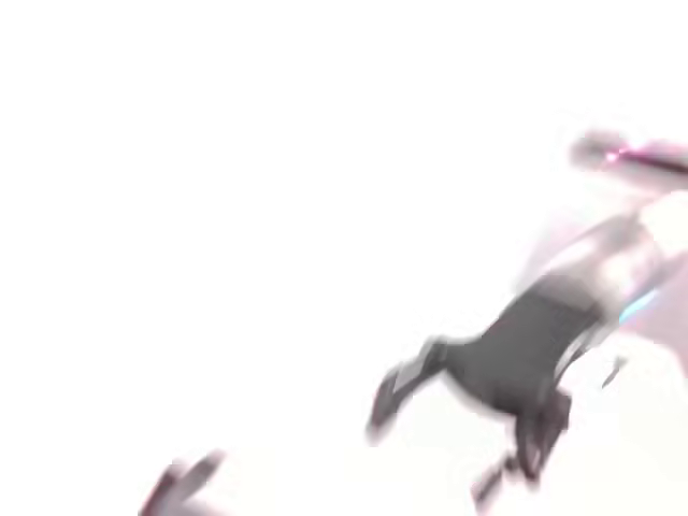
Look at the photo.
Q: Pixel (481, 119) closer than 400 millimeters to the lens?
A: No.
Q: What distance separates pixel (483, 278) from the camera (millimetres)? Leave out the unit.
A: 904
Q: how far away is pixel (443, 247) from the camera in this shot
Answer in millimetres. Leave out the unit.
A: 926
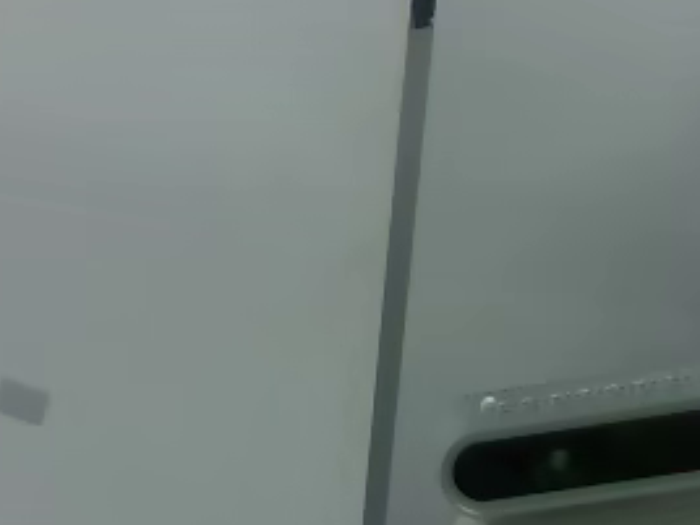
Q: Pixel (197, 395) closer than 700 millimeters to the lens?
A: No.
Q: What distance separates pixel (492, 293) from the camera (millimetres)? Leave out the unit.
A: 1506
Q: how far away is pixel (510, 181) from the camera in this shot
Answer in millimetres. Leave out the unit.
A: 1514
